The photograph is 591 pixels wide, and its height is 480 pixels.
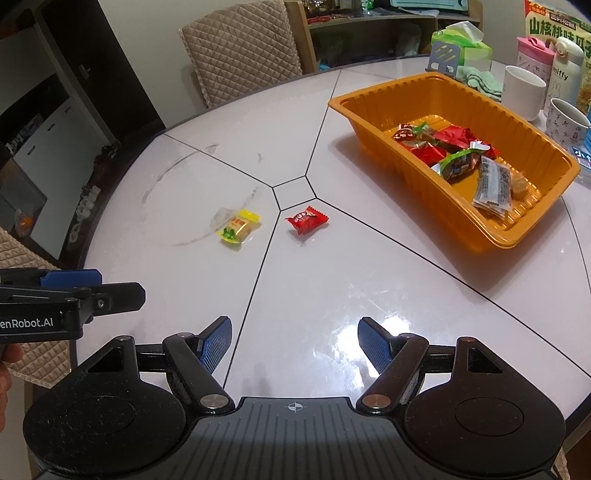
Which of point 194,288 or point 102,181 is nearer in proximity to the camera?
point 194,288

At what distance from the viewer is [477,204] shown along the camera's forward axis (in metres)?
0.250

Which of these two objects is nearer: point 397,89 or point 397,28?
point 397,89

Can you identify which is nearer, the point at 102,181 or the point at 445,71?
the point at 445,71

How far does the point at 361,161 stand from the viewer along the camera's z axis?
339mm

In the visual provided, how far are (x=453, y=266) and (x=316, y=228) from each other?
0.488 ft

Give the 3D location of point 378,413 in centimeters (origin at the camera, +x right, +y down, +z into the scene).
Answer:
(1.9, 3.6, 5.3)

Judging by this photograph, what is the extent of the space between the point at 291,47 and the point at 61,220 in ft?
6.800

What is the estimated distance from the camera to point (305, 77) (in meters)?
0.536

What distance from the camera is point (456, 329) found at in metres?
0.205

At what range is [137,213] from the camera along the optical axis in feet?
1.301

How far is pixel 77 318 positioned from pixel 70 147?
2.798 metres

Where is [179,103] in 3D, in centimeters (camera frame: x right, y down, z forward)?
(-60.6, -79.2, 120.2)

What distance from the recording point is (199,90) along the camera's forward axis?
1177 millimetres

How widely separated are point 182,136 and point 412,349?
22.78 inches

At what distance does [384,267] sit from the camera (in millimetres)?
253

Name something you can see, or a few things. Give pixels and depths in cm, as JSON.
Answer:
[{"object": "tray", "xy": [413, 163], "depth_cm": 22.5}, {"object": "tabletop", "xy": [369, 295], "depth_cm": 24.3}]

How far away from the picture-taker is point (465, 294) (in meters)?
0.219
